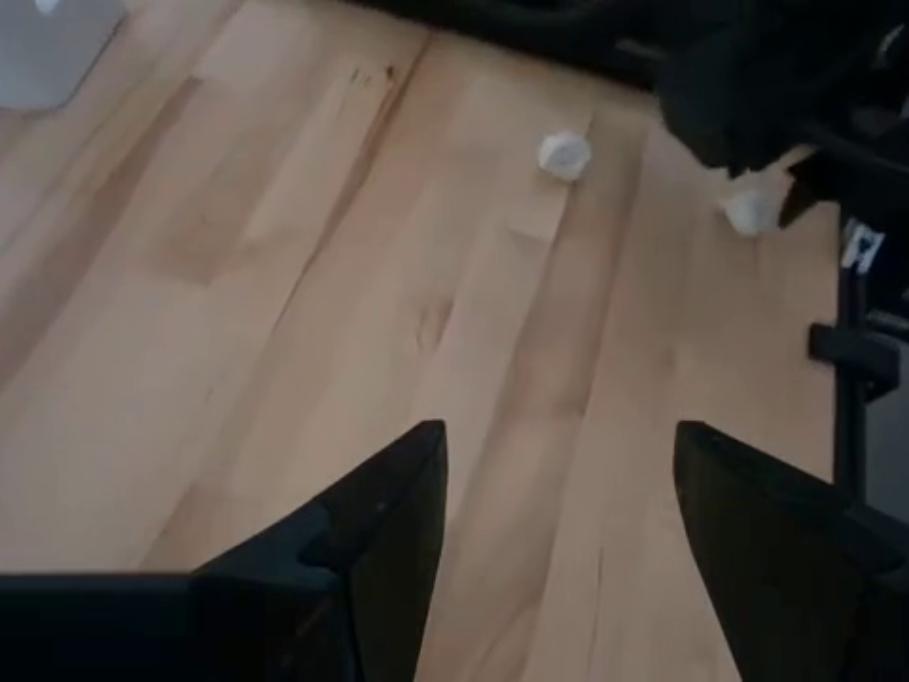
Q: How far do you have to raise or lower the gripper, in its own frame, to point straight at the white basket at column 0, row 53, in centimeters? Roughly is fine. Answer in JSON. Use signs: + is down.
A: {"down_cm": -10}
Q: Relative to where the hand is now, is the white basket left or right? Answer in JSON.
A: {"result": "left"}
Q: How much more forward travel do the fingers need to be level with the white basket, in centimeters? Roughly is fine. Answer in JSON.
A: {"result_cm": 29}
